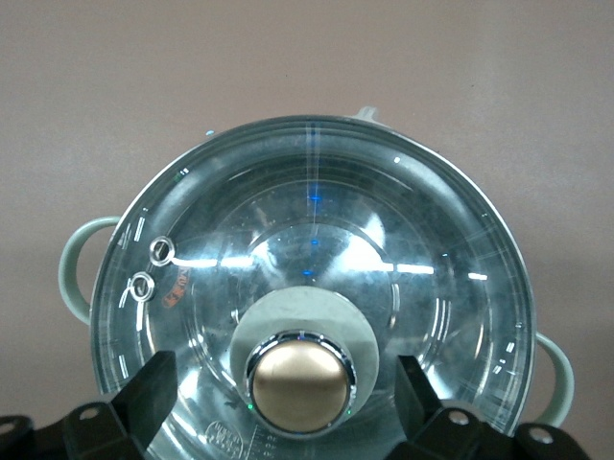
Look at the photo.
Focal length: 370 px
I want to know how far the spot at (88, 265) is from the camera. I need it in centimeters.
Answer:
34.2
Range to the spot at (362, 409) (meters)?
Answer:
0.199
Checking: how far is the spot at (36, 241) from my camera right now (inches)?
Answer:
13.5
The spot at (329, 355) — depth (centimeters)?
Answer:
14.2
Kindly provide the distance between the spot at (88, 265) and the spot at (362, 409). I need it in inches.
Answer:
11.1
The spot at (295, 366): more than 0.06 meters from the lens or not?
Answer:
yes
